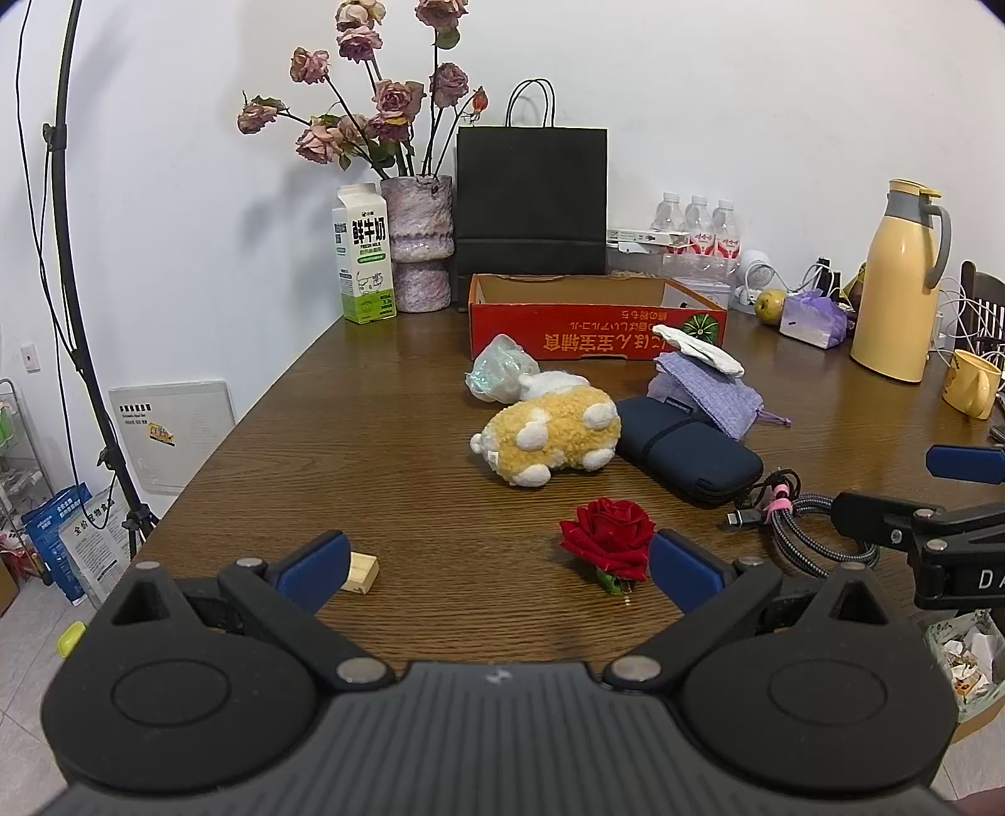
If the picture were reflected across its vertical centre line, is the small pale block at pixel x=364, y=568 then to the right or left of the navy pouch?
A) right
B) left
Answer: A
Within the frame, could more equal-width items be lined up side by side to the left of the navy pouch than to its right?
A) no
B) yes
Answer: B
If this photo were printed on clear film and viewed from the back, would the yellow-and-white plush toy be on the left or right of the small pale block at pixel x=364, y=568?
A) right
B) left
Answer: B
